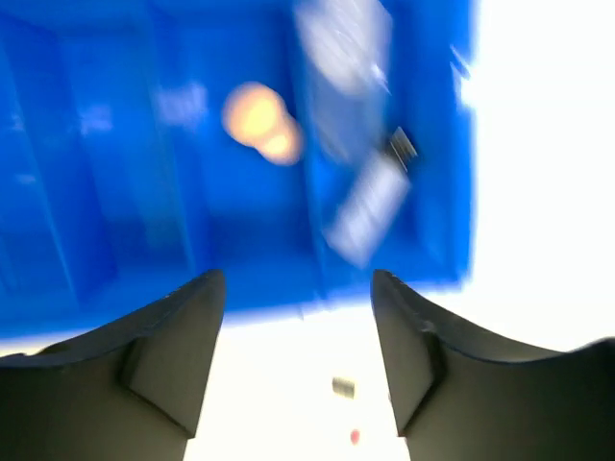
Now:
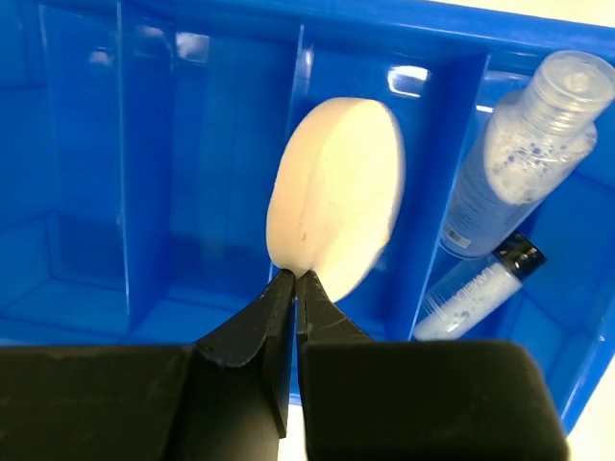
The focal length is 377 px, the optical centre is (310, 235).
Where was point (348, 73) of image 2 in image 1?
[210, 36]
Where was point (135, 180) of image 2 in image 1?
[48, 164]
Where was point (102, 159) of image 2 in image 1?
[29, 170]
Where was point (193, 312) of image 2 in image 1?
[140, 281]
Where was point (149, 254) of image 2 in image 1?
[84, 234]
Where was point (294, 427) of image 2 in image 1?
[273, 379]
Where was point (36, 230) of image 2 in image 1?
out of view
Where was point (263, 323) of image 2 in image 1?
on the gripper
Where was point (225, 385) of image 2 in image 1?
on the gripper
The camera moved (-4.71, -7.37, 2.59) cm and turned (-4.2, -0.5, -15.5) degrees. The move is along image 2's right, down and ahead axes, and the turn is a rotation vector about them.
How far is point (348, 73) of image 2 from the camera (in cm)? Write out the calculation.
Same point in image 1: (210, 36)
Lens distortion: small
Without the rotation = (210, 36) rotated by (4.2, 0.5, 15.5) degrees = (272, -20)
Shift in y = -20 - 73 = -93 px
Pixels from centre = -20 - 235 = -255 px
Depth = (focal length * move down - pixels from centre * move ahead) / shift = (377 * (-7.37) - (-255) * 2.59) / (-93) = (-2778.49 - (-660.45)) / (-93) = -2118.04 / (-93) = 22.8 cm
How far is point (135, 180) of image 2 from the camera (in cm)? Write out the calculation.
Same point in image 1: (48, 164)
Lens distortion: small
Without the rotation = (48, 164) rotated by (4.2, 0.5, 15.5) degrees = (79, 67)
Shift in y = 67 - 180 = -113 px
Pixels from centre = 67 - 235 = -168 px
Depth = (focal length * move down - pixels from centre * move ahead) / shift = (377 * (-7.37) - (-168) * 2.59) / (-113) = (-2778.49 - (-435.12)) / (-113) = -2343.37 / (-113) = 20.7 cm
